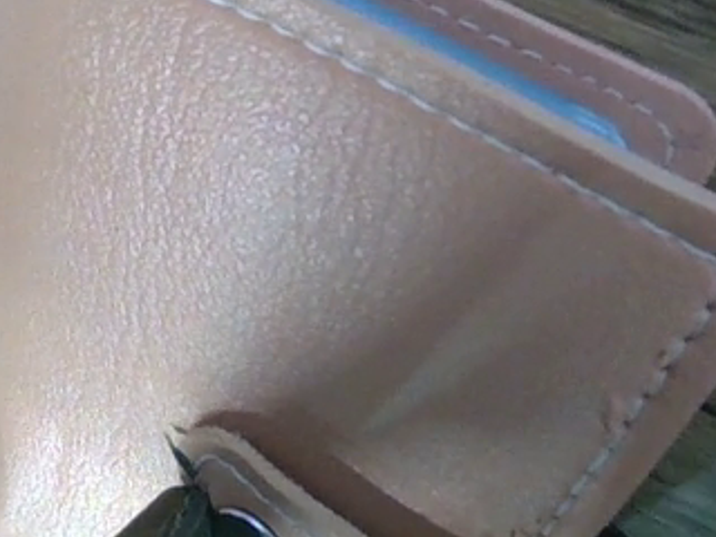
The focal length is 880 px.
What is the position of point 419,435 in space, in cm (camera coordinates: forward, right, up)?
(7.6, 0.5, -1.4)

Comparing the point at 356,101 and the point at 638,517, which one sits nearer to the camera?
the point at 356,101

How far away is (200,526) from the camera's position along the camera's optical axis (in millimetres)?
88

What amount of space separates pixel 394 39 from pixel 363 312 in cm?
2.3

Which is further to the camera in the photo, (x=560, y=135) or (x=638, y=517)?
(x=638, y=517)

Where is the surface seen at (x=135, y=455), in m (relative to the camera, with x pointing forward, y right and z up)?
(0.094, -0.024, -0.020)

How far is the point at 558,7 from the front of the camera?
0.07 m

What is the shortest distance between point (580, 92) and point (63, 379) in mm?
61

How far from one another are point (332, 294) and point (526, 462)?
0.069 ft

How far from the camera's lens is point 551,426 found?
0.230ft

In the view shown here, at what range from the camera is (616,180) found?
2.46 inches

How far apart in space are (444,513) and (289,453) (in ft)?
0.05

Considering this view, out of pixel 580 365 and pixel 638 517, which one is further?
pixel 638 517

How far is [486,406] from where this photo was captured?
7.2cm

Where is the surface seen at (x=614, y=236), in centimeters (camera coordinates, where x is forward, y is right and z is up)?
(6.3, 1.9, 0.2)

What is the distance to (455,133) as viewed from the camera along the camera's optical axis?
0.07m

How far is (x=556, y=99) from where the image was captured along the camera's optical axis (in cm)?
7.3

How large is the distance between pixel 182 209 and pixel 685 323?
4.3 cm

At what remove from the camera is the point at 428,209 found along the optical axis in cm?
6.7

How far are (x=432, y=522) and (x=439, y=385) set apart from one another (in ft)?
0.04

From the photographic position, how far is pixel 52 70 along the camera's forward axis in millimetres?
76
